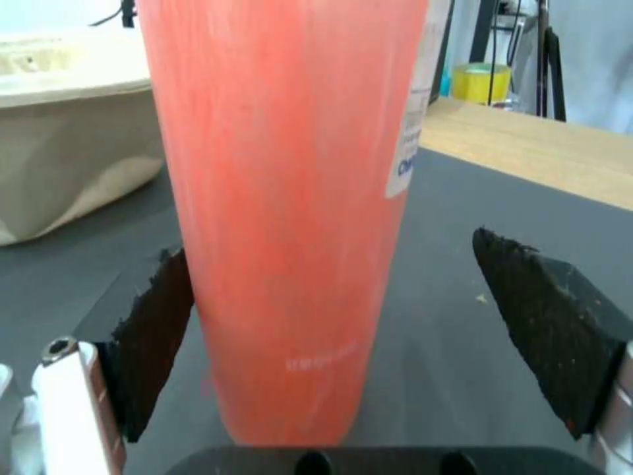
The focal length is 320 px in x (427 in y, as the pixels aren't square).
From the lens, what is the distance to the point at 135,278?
0.288 ft

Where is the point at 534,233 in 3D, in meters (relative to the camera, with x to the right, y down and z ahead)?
(0.142, -0.001, 0.208)

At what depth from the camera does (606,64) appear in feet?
6.029

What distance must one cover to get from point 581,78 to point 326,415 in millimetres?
2527

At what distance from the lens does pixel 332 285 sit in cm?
8.0

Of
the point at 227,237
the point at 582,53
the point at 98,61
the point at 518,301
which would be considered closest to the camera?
the point at 227,237

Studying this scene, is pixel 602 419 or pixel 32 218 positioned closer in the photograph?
pixel 602 419

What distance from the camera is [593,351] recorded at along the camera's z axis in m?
0.073

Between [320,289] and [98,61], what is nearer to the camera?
[320,289]

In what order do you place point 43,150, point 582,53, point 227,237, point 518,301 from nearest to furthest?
point 227,237, point 518,301, point 43,150, point 582,53

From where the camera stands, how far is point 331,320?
85mm

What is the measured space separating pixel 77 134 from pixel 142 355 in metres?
0.134

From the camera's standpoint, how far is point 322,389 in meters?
0.096

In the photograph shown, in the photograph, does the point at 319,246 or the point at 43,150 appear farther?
the point at 43,150

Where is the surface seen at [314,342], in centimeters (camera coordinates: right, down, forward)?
(-0.1, 2.1, 8.6)

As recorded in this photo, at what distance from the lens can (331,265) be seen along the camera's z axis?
0.077 metres

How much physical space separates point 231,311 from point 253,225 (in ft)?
0.074

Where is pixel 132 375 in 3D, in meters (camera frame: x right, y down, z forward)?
(-0.044, 0.025, 0.075)

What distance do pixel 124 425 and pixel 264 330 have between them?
3.6 cm

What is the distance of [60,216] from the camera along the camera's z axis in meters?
0.189

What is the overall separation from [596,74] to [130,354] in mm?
2573

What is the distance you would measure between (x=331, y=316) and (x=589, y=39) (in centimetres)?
251.7

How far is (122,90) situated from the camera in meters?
0.163
